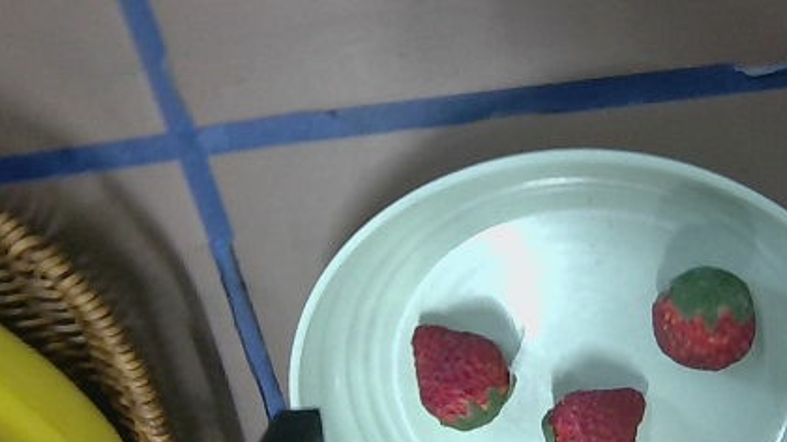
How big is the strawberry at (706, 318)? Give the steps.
Physical span ≈ 3.1 cm
Opposite edges: (653, 318), (756, 318)
Apparent span = 756 - 653 = 103 px
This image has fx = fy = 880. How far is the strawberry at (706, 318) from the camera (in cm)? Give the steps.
Distance = focal length · physical span / apparent span = 880 · 3.1 / 103 = 26.5 cm
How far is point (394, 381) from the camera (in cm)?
30.9
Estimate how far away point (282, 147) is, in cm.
28.1
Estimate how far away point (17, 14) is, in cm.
26.8
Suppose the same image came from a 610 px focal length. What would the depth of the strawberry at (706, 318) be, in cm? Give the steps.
Distance = focal length · physical span / apparent span = 610 · 3.1 / 103 = 18.4 cm
